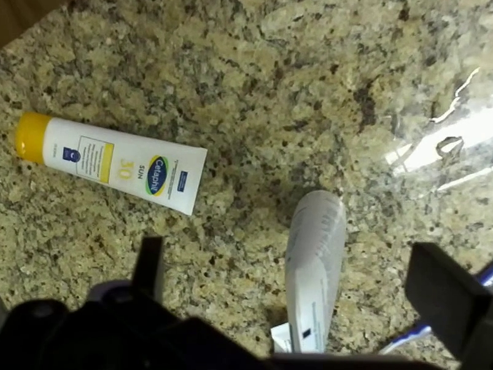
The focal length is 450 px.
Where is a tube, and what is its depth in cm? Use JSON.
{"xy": [150, 168], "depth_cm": 37.8}
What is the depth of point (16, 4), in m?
1.316
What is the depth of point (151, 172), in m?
0.380
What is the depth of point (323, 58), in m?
0.329
